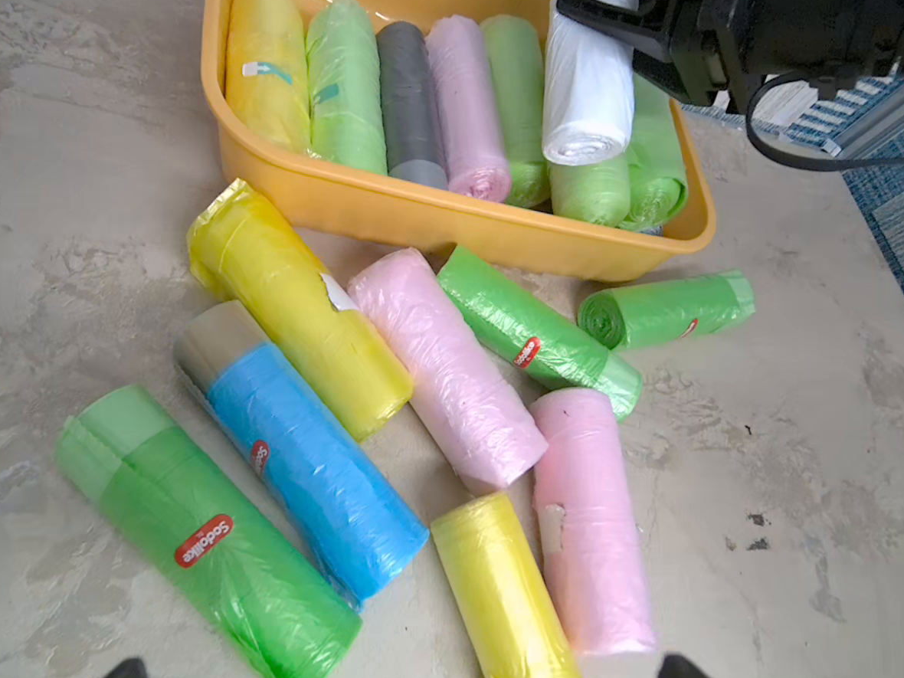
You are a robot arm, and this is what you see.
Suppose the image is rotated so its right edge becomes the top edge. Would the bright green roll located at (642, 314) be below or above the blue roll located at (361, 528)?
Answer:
above
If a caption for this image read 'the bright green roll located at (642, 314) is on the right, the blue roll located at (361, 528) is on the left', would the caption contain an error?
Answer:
no
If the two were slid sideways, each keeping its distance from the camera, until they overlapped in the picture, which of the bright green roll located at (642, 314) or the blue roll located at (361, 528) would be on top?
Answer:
the blue roll
